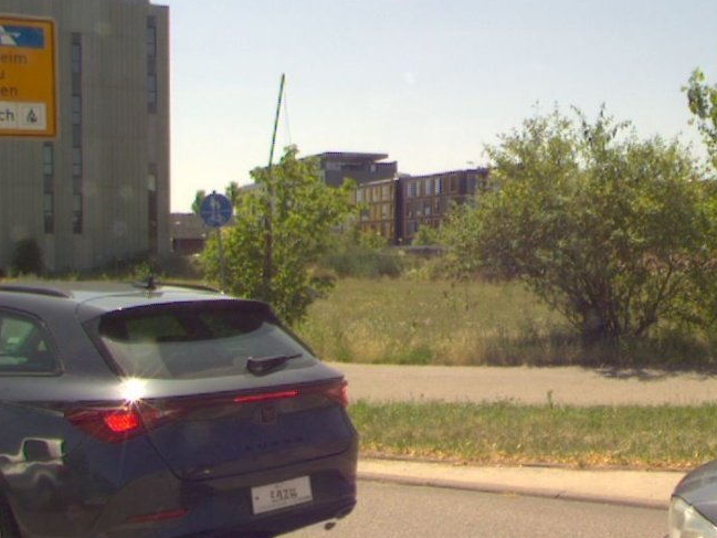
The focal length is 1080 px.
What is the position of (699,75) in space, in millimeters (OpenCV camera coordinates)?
(5510, -3000, 17018)

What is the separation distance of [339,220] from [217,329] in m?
15.9

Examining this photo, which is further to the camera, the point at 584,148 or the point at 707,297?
the point at 584,148

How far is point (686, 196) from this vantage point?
1699 centimetres

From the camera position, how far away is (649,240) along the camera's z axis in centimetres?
1577

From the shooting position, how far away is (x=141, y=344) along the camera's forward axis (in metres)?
4.97

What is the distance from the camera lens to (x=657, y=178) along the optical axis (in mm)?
16734

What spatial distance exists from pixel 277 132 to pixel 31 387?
1676 centimetres

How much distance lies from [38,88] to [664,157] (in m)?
9.08

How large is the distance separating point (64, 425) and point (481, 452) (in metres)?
4.44

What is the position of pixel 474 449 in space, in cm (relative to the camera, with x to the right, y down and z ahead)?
(93, 138, 855)

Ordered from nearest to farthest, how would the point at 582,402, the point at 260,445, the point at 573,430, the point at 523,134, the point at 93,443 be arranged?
the point at 93,443, the point at 260,445, the point at 573,430, the point at 582,402, the point at 523,134

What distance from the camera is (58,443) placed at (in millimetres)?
4701

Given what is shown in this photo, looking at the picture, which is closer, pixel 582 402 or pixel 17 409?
pixel 17 409

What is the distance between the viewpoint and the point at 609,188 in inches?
642

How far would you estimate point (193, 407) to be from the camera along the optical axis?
473 cm

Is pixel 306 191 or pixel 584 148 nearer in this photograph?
pixel 584 148

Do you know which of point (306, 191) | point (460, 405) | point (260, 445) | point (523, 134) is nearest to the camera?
point (260, 445)

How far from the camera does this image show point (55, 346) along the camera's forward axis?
4983mm

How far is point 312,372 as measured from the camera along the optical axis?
5253 mm

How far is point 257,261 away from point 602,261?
7.64 m

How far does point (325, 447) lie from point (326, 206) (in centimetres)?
1651

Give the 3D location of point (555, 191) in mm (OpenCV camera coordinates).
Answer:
(2999, -1119, 16221)
